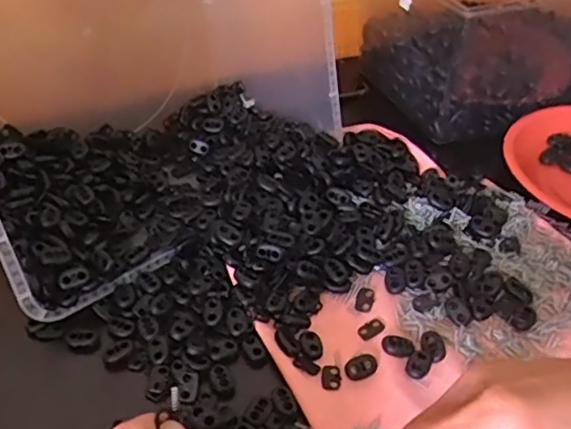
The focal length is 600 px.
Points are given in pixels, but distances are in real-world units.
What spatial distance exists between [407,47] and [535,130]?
0.492ft

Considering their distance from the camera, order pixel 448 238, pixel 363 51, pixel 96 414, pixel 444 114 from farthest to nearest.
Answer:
pixel 363 51 > pixel 444 114 > pixel 448 238 > pixel 96 414

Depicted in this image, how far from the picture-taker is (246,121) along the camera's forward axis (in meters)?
0.567

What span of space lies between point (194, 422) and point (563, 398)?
20.6 centimetres

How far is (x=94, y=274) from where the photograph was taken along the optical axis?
0.417 m

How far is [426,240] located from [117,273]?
233mm

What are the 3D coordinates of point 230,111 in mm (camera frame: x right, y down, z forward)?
(-53, -99, 578)

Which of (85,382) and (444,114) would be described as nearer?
(85,382)

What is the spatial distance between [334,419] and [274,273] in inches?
4.56

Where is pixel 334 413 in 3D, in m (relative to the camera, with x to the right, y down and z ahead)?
(0.030, 0.123, 0.370)

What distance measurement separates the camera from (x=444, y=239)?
47.1 centimetres

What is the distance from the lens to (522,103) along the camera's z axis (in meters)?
0.613

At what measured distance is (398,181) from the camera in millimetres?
507

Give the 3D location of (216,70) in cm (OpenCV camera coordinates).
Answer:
(-7.0, -14.6, 60.9)

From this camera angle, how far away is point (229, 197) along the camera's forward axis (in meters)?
0.476

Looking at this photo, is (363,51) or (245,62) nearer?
(245,62)

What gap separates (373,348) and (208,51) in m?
0.345

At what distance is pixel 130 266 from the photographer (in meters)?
0.443

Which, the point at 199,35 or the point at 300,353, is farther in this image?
the point at 199,35

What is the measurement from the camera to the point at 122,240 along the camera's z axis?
1.516 feet

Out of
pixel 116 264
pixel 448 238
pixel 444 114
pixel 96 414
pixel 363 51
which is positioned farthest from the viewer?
pixel 363 51

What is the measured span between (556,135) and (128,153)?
0.412 metres

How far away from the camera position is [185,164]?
1.816 feet
